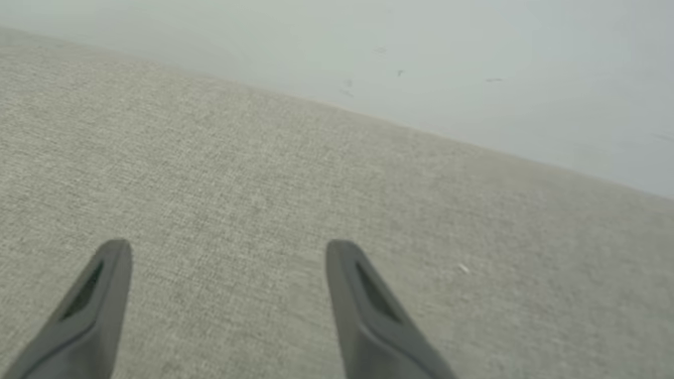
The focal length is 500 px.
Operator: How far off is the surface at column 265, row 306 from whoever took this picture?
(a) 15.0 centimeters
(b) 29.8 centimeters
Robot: a
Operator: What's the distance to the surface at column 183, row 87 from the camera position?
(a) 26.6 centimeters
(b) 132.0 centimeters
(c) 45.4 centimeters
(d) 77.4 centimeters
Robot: a
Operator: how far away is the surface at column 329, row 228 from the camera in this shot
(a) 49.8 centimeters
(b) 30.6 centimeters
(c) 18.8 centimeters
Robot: c
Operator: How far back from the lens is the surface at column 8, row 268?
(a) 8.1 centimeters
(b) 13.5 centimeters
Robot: b
